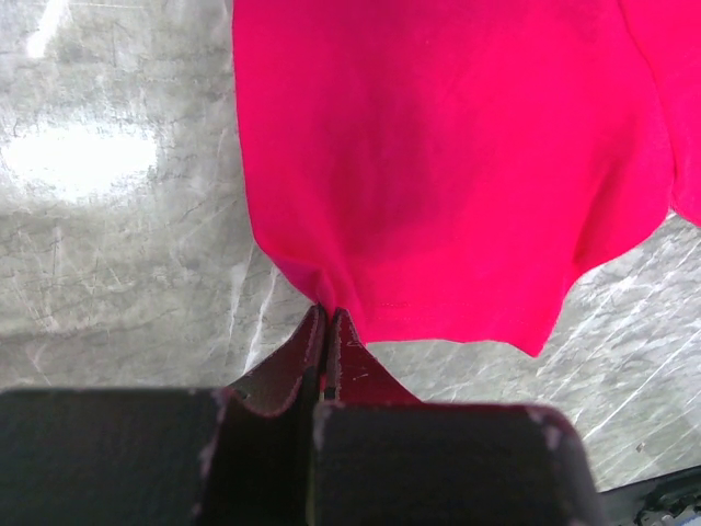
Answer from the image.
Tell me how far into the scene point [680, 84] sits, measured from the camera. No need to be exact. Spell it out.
one hundred sixty-two millimetres
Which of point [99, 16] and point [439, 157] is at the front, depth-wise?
point [99, 16]
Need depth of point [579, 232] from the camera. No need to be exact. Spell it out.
one hundred ninety-four millimetres
